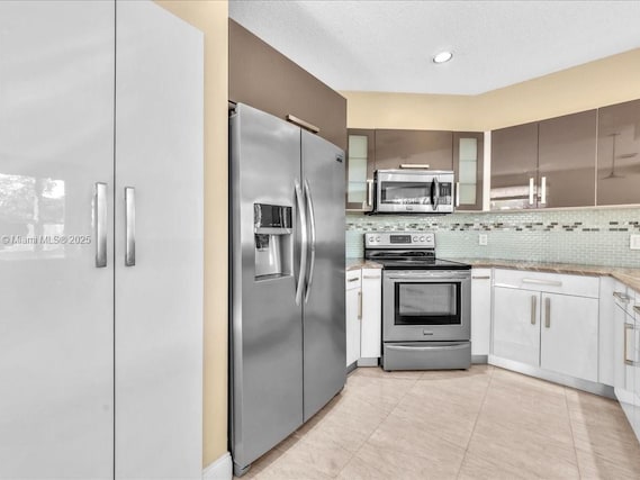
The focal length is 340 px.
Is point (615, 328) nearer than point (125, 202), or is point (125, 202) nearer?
point (125, 202)

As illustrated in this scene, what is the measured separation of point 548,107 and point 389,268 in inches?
81.5

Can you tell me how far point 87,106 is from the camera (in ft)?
3.21

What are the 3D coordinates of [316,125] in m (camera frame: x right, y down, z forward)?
(-0.03, -0.78, 2.29)

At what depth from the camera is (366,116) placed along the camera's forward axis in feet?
11.3

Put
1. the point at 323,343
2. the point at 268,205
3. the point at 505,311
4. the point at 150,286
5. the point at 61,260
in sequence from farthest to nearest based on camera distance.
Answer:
the point at 505,311 > the point at 323,343 > the point at 268,205 > the point at 150,286 > the point at 61,260

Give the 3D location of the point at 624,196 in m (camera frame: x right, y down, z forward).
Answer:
(2.20, -0.32, 2.52)

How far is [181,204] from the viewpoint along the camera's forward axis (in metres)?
1.28

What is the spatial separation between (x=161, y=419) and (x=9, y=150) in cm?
99

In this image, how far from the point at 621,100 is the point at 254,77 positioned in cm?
290

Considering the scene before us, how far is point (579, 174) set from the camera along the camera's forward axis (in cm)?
272

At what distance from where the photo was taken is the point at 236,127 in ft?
4.97

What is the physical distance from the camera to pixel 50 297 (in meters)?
0.92

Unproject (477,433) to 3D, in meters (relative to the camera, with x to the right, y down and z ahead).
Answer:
(0.89, 1.10, 1.96)

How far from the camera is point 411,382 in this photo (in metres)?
2.63

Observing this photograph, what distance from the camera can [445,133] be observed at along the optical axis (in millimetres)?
3253

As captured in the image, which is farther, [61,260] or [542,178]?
[542,178]

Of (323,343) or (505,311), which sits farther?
(505,311)

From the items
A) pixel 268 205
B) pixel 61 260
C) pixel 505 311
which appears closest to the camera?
pixel 61 260

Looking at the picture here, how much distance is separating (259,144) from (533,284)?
7.82 feet

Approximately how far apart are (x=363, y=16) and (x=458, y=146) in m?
1.58

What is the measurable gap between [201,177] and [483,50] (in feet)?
8.15

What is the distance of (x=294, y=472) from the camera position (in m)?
1.61
